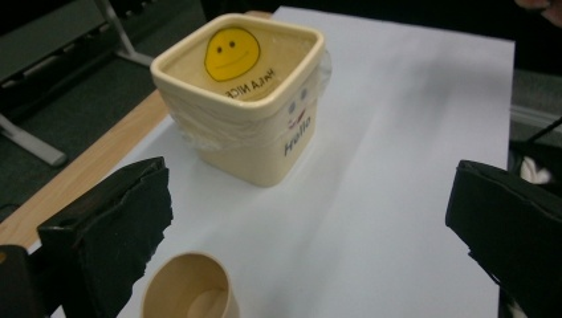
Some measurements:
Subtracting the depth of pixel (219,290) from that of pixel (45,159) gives one hundred nine centimetres.
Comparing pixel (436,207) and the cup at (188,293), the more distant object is pixel (436,207).
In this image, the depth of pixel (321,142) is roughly forty-three centimetres.
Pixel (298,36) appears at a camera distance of thirty-six centimetres.
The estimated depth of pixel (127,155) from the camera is forty-five centimetres.
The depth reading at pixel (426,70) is fifty-two centimetres.
